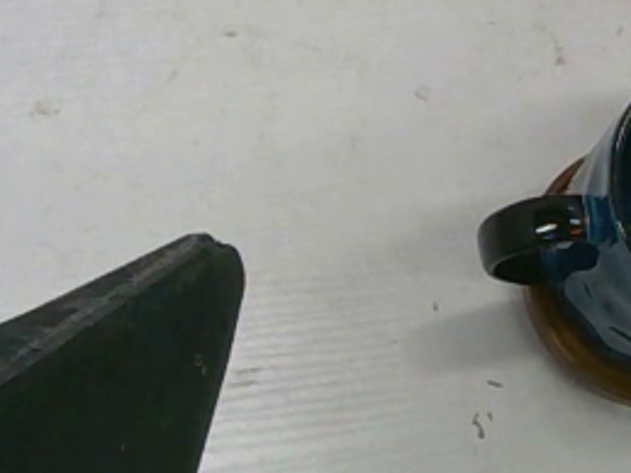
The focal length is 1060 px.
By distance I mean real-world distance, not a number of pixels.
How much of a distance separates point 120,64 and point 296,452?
0.156m

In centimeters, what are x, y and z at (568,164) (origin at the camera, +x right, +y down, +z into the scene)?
(10.0, -2.8, 41.0)

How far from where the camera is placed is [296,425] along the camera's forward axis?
1.248 ft

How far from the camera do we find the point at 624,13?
434 millimetres

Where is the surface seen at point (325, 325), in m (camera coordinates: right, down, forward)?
(0.006, 0.031, 0.390)

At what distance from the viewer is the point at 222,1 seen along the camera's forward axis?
0.424 meters

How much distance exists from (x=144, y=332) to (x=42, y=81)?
0.299 metres

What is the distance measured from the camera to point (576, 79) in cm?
42.4

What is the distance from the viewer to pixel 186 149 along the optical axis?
0.405 meters

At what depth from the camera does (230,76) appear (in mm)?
415

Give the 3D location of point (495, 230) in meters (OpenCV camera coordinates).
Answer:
(0.052, -0.002, 0.303)

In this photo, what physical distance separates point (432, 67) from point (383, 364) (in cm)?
12.0

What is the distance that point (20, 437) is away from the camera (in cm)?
10.4

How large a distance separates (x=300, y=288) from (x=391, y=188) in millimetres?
51

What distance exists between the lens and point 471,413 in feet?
1.260

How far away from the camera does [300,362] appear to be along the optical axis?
38.6 centimetres

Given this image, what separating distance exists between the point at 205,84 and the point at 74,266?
0.266 feet

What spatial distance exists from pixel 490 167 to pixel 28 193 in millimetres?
165
